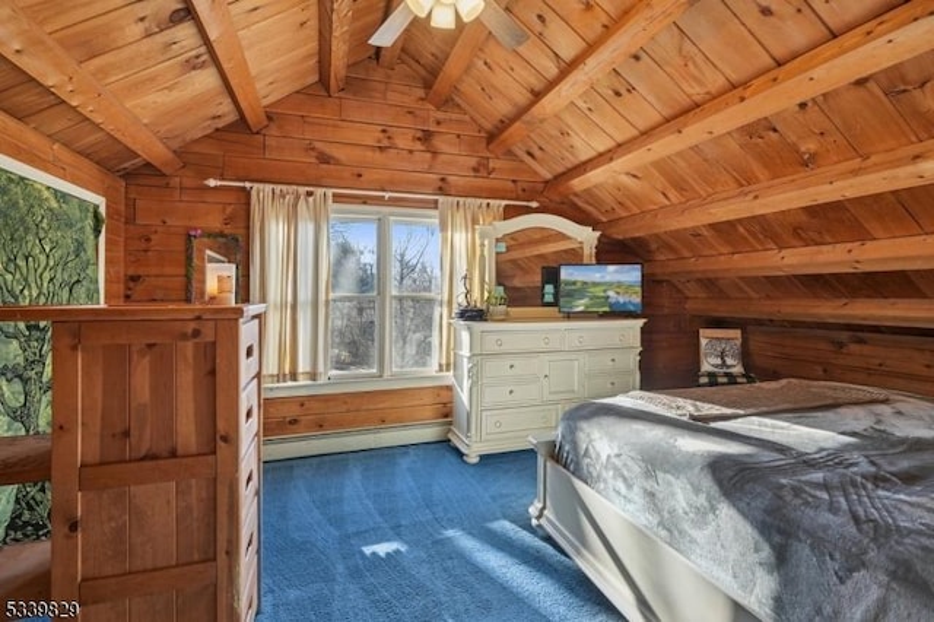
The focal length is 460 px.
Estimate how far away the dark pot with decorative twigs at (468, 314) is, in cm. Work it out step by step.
Edges: (455, 314), (485, 314)
Real size ≈ 24.4 cm
Size in pixels = 485 − 455 = 30 px
Depth = focal length × real size / size in pixels = 460 × 24.4 / 30 = 374.1 cm
